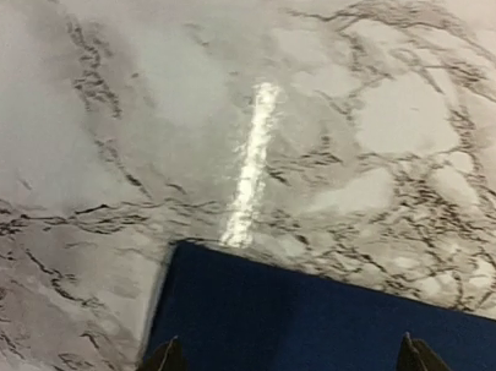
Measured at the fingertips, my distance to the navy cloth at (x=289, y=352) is 6.8 centimetres.
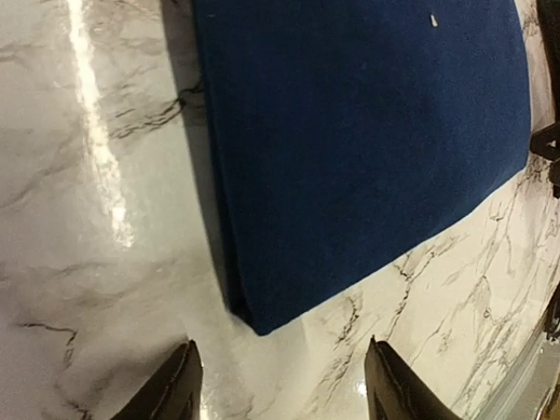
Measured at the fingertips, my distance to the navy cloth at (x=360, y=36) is 10.5 centimetres.
